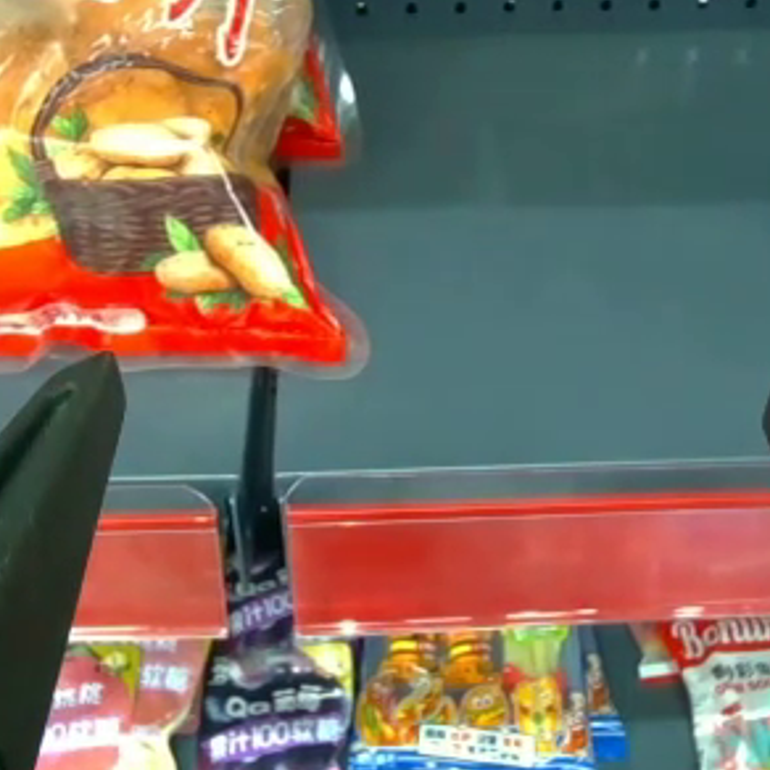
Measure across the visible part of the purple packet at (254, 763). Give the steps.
Actual size ≈ 10.0 cm
Endpoints: (199, 763), (338, 763)
Apparent size = 338 - 199 = 139 px
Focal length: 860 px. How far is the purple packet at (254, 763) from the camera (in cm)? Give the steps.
Depth = focal length × actual size / apparent size = 860 × 10.0 / 139 = 61.9 cm
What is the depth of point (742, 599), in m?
0.247
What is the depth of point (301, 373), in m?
0.273
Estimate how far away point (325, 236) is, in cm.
32.4
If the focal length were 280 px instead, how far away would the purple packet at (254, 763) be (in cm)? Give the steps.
Depth = focal length × actual size / apparent size = 280 × 10.0 / 139 = 20.1 cm
